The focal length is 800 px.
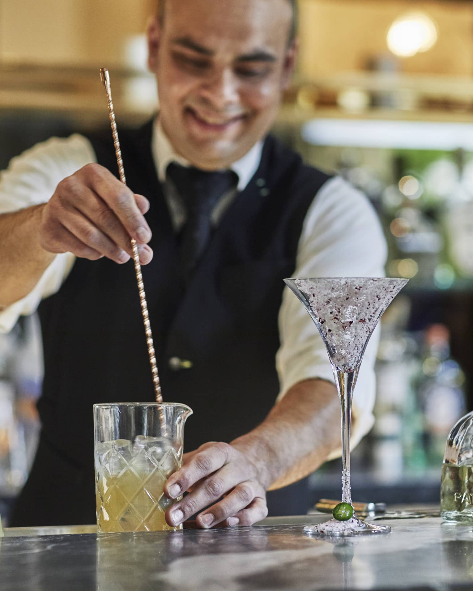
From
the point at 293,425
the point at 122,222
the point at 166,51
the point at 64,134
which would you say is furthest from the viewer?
the point at 64,134

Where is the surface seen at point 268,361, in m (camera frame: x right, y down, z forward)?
(0.07, 0.14, 1.66)

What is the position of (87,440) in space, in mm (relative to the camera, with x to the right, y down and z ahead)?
(-306, 296, 1631)

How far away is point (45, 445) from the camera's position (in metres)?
1.69

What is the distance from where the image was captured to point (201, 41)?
5.01ft

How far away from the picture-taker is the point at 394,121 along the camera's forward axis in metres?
2.71

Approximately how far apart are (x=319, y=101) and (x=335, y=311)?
1989 millimetres

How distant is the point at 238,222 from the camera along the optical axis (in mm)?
1680

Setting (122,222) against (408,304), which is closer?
(122,222)

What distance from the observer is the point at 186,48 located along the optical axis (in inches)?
60.4

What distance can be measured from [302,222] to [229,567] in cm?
108

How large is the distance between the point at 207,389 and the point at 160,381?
0.10m

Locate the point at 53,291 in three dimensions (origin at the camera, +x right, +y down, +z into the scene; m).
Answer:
(-0.39, -0.01, 1.69)

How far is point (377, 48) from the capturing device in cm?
272

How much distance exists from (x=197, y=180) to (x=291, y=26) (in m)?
0.37

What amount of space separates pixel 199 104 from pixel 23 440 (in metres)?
1.36

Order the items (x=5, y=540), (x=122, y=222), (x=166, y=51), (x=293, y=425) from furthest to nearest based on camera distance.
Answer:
(x=166, y=51)
(x=293, y=425)
(x=122, y=222)
(x=5, y=540)

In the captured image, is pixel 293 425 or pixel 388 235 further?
pixel 388 235

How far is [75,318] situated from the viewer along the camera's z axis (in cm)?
169

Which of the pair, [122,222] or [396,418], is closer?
[122,222]

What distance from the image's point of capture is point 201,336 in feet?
5.24

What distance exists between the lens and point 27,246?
1.24 meters

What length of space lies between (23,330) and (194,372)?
3.66 ft
